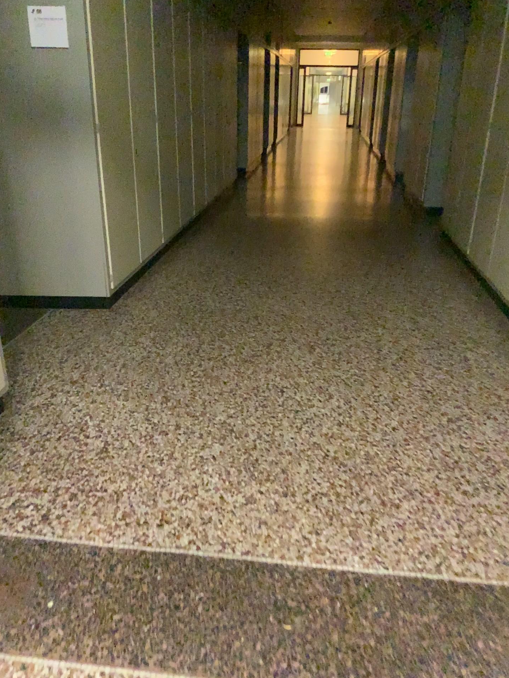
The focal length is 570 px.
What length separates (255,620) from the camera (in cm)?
161

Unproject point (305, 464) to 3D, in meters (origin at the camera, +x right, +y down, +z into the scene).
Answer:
(0.21, 0.51, 2.28)

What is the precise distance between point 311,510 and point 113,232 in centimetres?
246

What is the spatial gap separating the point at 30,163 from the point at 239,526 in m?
2.61

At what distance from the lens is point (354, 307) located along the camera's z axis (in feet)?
12.9

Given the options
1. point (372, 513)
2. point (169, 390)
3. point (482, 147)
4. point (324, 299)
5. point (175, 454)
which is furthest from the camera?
point (482, 147)

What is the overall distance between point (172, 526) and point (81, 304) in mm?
2242

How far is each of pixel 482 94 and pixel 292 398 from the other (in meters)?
3.19

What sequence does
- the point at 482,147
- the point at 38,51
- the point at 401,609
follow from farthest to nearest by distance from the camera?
the point at 482,147, the point at 38,51, the point at 401,609

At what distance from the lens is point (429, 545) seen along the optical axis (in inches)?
73.9

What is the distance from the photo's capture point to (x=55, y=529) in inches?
75.6

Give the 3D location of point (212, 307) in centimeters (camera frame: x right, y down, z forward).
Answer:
(-29, -22, 390)

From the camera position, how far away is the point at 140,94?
4.10 m

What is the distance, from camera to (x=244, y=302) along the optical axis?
4.00 meters

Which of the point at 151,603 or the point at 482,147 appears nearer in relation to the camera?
the point at 151,603

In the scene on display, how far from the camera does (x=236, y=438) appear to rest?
2.45 meters

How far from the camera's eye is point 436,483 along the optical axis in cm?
218

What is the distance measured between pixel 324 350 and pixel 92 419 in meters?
1.37

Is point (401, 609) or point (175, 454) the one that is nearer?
point (401, 609)

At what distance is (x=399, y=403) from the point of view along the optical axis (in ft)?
8.94

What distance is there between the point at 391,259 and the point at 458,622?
3.75m

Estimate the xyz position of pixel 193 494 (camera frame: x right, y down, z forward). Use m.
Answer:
(-0.22, 0.58, 2.11)

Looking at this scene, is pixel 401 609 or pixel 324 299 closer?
pixel 401 609
